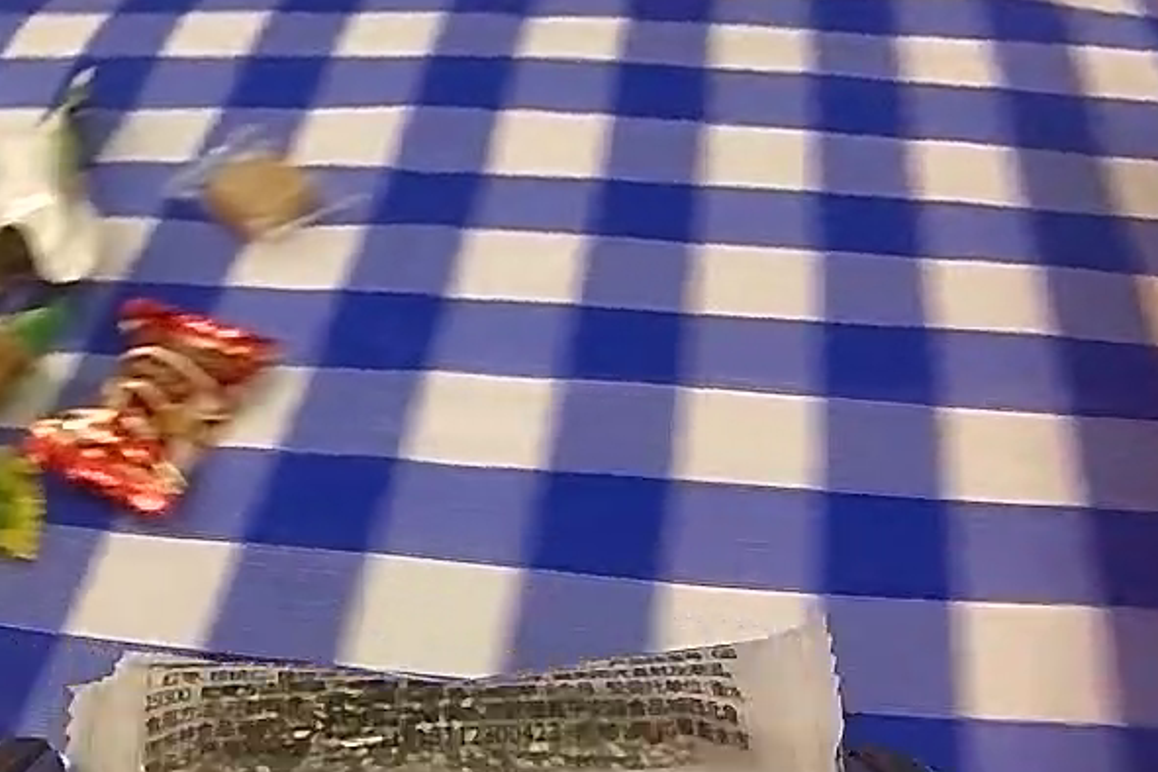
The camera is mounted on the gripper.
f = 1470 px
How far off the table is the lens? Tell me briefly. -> The camera is 8.2 in above the table.
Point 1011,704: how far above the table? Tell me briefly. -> Relative to the table, the height of point 1011,704 is 0.0 in.
